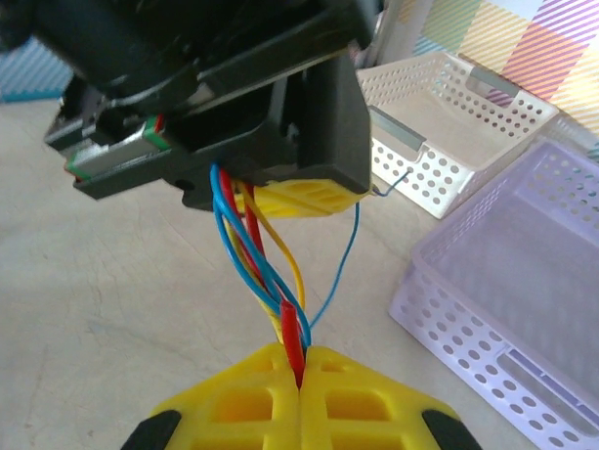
Comparing how far the spot at pixel (82, 56) and the spot at pixel (474, 432) are from the camera, the farther is the spot at pixel (474, 432).
Of the spot at pixel (121, 63) and the spot at pixel (428, 327), the lower depth value goes to the spot at pixel (121, 63).
Measured from the camera, the spot at pixel (409, 372) is 31.0 centimetres away.
The distance separating the spot at pixel (82, 56) and the spot at pixel (474, 432) is roughly 33.2 centimetres.
The distance from the spot at pixel (24, 282) to the spot at pixel (428, 327) is 32.2 centimetres.
The camera's distance to the spot at pixel (384, 231) comes out to 42.1 centimetres.
In this image, the depth of the spot at pixel (24, 282) is roughly 29.6 centimetres.
